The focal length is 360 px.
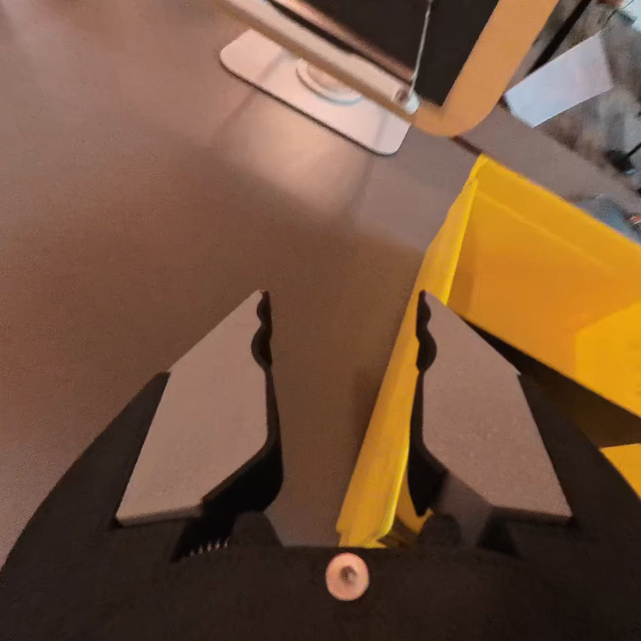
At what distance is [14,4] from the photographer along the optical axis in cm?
37.1

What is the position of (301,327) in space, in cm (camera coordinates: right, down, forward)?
(-1.3, 0.6, 28.7)

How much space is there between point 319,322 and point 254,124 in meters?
0.235

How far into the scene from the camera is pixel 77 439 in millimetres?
215

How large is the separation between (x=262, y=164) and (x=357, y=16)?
14.7cm

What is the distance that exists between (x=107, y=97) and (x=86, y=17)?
0.122m

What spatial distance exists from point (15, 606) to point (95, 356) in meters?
0.211

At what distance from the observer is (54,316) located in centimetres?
24.4

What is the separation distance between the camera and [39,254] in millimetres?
261

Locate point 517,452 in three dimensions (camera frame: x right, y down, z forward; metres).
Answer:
(0.039, 0.026, 0.069)

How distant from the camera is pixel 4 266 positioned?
9.91 inches

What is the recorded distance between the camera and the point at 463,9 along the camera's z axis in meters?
0.299

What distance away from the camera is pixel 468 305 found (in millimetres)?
344

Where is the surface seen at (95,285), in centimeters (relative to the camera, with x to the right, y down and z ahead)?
(-15.1, -2.3, 26.1)

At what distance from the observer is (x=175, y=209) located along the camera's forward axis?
308 mm

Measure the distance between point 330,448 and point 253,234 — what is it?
18.8 centimetres

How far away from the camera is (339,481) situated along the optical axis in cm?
24.0

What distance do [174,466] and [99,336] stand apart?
210 mm
